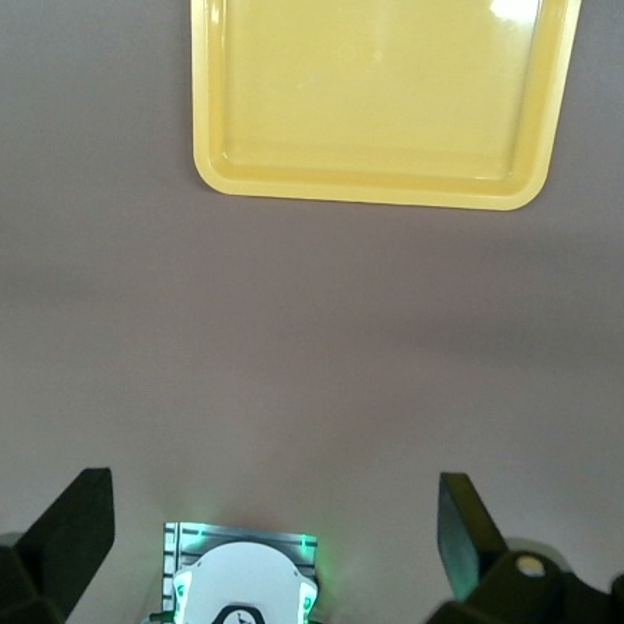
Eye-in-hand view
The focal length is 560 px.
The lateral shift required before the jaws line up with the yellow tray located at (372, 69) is 2.6 inches right.
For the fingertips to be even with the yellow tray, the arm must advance 14.9 inches.
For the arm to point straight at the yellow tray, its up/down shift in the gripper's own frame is 8.5 inches up.
